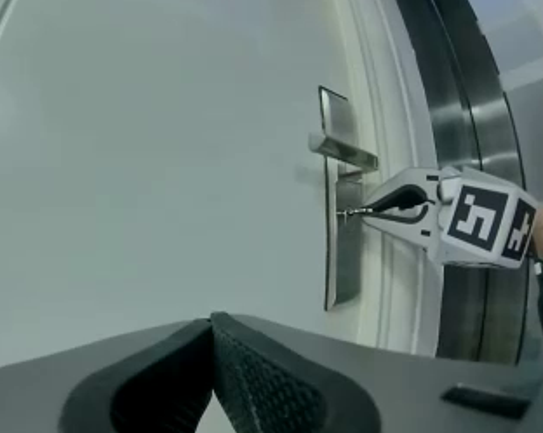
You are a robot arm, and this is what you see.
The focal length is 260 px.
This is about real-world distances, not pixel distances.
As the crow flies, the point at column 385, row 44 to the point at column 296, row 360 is 60.6 cm.
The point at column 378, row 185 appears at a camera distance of 42.3 cm.
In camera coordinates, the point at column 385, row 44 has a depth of 47.4 cm.
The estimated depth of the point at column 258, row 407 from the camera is 8.0 cm.
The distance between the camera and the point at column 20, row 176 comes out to 15.1 cm.
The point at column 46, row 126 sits 16.4 cm from the camera.
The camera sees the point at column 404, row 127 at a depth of 45.7 cm.
